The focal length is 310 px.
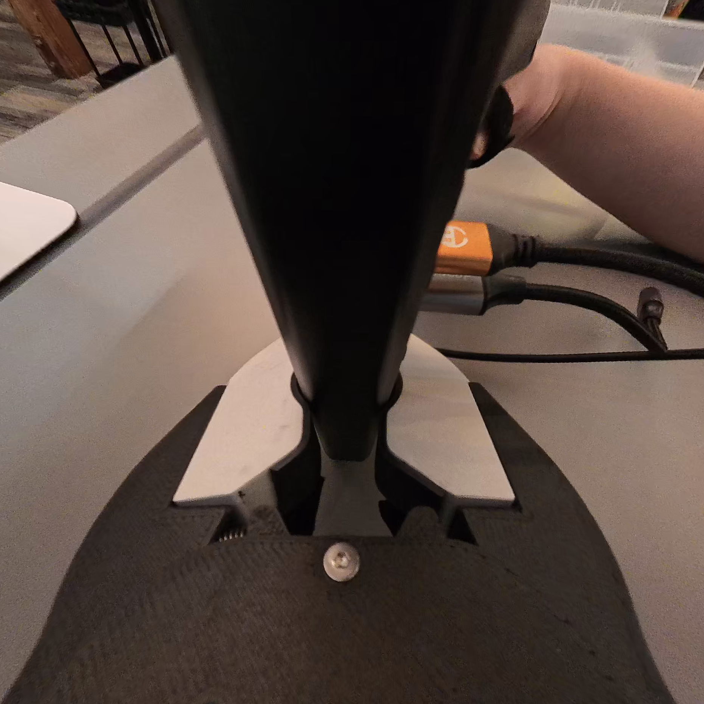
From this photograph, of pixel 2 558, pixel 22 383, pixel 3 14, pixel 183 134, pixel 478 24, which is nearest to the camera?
pixel 478 24

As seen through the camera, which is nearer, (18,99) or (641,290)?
(641,290)

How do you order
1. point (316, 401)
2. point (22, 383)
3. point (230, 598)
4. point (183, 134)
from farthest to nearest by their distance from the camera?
1. point (183, 134)
2. point (22, 383)
3. point (316, 401)
4. point (230, 598)

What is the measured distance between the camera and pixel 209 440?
0.07 metres

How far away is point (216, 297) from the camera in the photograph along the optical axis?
216 millimetres

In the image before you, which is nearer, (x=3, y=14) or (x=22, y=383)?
(x=22, y=383)

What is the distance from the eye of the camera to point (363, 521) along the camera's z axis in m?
0.15

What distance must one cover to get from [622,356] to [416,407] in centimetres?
19.2

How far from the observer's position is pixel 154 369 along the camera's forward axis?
18.6 cm

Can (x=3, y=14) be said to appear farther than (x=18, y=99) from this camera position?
Yes

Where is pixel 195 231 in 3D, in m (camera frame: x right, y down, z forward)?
(-0.129, -0.099, 0.249)

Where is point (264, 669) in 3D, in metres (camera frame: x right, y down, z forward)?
(-0.012, 0.041, 0.040)

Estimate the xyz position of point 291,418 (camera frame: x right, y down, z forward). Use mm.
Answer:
(-16, 18, 81)

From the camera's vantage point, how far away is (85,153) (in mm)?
303

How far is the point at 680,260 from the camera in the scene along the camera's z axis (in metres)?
0.24

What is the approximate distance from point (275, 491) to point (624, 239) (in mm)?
330

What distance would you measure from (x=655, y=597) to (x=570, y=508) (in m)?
0.14

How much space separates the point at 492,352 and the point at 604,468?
83 mm

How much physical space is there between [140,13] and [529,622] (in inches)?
87.53

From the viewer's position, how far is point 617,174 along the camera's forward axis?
201 millimetres

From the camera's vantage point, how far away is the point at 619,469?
0.17m

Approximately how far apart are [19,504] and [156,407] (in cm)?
7.0

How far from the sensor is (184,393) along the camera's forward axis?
179 millimetres
